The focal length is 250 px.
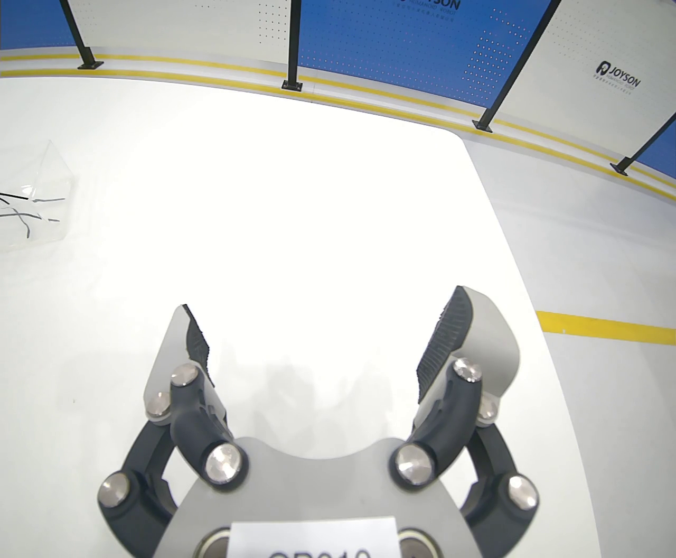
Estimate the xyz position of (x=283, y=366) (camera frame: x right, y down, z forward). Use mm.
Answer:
(-29, 65, 191)

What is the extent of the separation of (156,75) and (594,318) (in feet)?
9.525

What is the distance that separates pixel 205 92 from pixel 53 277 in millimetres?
352

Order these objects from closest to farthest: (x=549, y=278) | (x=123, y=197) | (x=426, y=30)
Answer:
(x=123, y=197)
(x=549, y=278)
(x=426, y=30)

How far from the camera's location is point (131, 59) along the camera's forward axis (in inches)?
62.50

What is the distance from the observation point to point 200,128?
33.8 cm

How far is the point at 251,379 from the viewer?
18.3cm

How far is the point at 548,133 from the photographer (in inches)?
73.90

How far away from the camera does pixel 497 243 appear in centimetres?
29.3

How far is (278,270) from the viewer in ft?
0.768

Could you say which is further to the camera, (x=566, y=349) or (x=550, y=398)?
(x=566, y=349)

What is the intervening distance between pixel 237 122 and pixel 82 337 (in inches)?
12.60

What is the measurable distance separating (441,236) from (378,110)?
1975mm

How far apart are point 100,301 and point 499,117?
103.38 inches

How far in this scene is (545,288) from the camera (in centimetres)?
118.7

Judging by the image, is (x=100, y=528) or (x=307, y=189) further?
(x=307, y=189)

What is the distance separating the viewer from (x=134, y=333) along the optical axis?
19.0 cm

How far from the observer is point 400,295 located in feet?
0.775

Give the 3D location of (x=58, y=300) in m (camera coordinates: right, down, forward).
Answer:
(-0.205, 0.016, 0.195)

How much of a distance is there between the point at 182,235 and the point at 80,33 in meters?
2.456

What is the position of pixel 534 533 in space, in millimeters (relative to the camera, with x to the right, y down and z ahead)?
(144, 169, 150)

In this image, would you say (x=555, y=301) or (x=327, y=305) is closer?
(x=327, y=305)

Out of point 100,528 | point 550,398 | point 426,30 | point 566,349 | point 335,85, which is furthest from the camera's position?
point 335,85
